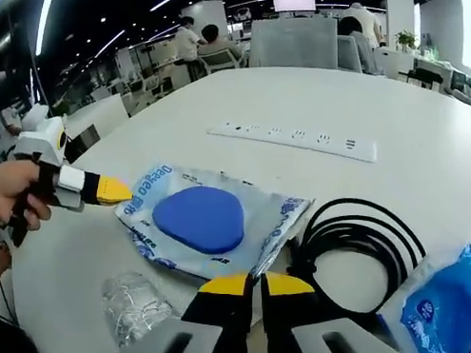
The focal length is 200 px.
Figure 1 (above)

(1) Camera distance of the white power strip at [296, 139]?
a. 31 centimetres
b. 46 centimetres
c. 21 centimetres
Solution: a.
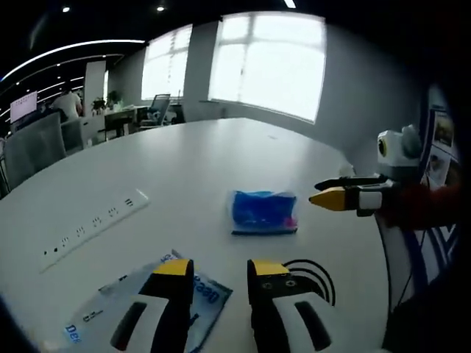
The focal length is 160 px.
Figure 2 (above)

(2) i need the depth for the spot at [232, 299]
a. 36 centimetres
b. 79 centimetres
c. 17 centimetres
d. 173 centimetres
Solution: c.
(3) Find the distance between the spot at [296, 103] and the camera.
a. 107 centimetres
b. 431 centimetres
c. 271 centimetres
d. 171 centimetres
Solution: d.
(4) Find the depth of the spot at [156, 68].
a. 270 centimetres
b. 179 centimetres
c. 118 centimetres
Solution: a.
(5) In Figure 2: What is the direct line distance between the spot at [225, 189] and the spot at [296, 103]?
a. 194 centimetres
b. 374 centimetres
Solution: a.
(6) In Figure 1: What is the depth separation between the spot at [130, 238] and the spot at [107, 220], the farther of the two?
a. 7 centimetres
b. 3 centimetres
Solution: b.
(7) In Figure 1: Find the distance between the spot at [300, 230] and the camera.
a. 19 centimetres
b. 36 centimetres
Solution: a.
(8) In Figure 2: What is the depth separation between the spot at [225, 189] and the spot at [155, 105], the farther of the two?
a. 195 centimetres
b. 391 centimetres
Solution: a.
